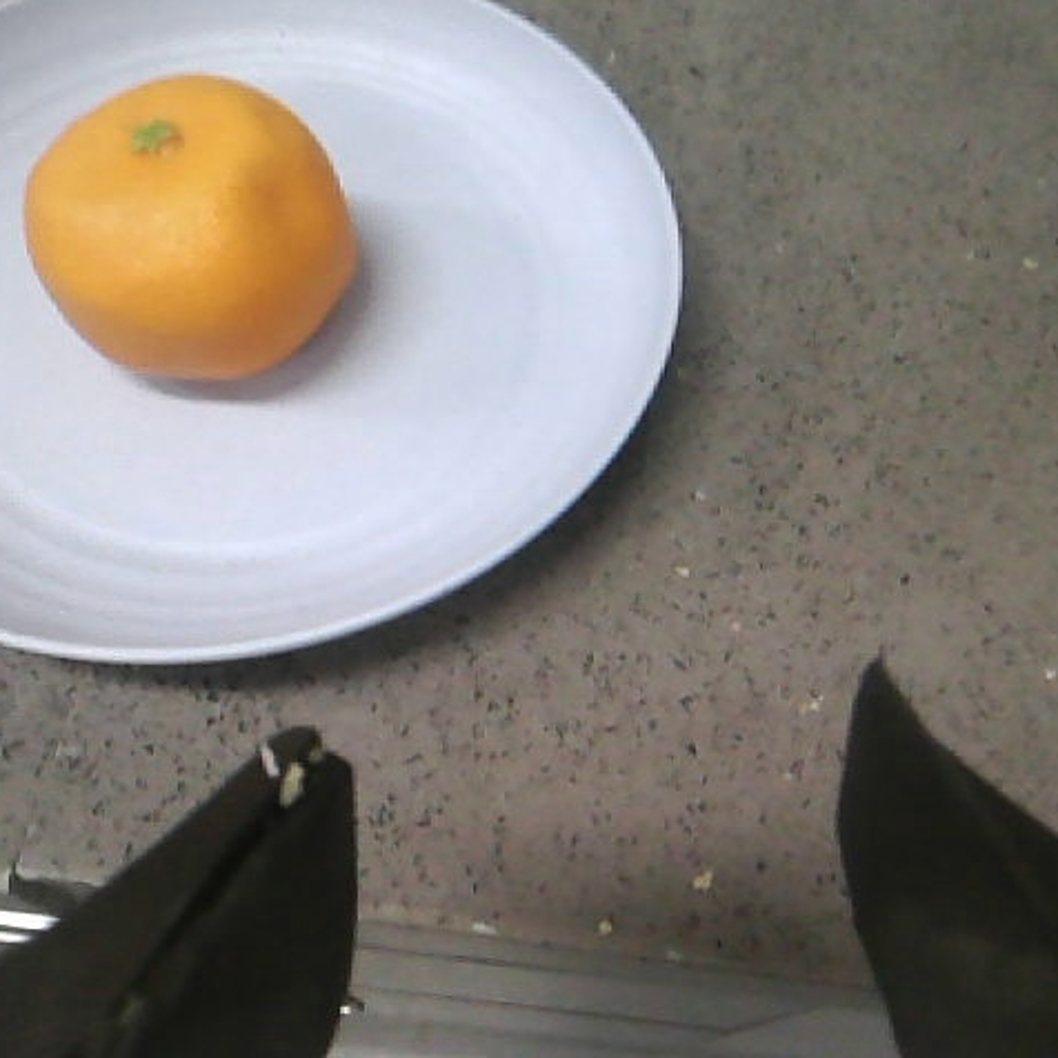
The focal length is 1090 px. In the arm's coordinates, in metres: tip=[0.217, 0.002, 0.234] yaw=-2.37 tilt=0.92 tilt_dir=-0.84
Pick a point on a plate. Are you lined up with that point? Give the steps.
Plate: at (74, 507)
Going straight down, the gripper lands at: (569, 985)
Offset right in the image ≈ -0.118 m
Offset up in the image ≈ 0.107 m
Image right, in the arm's axes = (cos(yaw), sin(yaw)) = (cos(-2.37), sin(-2.37)) = (-0.717, -0.697)
Image up, in the arm's axes = (-sin(yaw), cos(yaw)) = (0.697, -0.717)
Move = offset right · image right + offset up · image up = -0.118 · (-0.717, -0.697) + 0.107 · (0.697, -0.717) = (0.159, 0.006) m
Goal = tip + move = (0.217, 0.002) + (0.159, 0.006) = (0.376, 0.008) m
Distance to move = √(0.159² + 0.006²) = 0.159 m
Lined up (within 0.02 m)? 0.159 ≥ 0.02, so no
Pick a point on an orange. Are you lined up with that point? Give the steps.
Orange: at (192, 245)
Going straight down, the gripper lands at: (569, 985)
Offset right in the image ≈ -0.081 m
Offset up in the image ≈ 0.140 m
Image right, in the arm's axes = (cos(yaw), sin(yaw)) = (cos(-2.37), sin(-2.37)) = (-0.717, -0.697)
Image up, in the arm's axes = (-sin(yaw), cos(yaw)) = (0.697, -0.717)
Move = offset right · image right + offset up · image up = -0.081 · (-0.717, -0.697) + 0.140 · (0.697, -0.717) = (0.156, -0.044) m
Goal = tip + move = (0.217, 0.002) + (0.156, -0.044) = (0.373, -0.042) m
Distance to move = √(0.156² + (-0.044)²) = 0.162 m
Lined up (within 0.02 m)? 0.162 ≥ 0.02, so no
